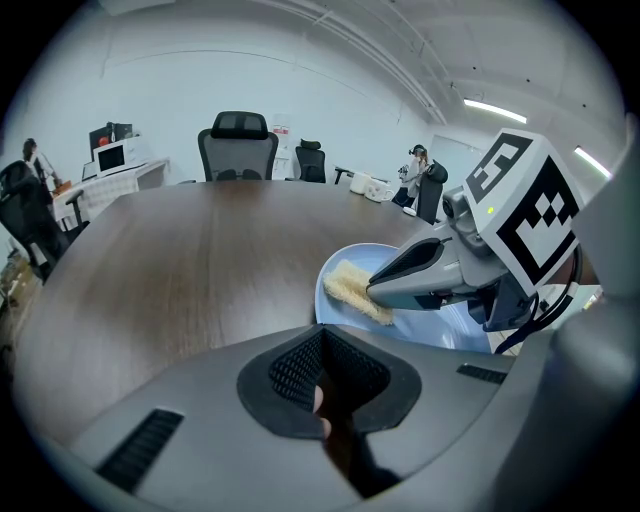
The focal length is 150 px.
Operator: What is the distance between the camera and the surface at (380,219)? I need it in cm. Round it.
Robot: Approx. 48cm.
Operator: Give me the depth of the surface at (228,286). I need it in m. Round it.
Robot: Approx. 0.16m.
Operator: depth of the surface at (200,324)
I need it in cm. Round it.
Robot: Approx. 12cm.
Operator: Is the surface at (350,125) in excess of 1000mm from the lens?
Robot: Yes.
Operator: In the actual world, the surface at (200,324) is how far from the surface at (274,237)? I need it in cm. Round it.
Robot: Approx. 18cm.
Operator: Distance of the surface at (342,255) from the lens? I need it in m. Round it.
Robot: Approx. 0.21m.
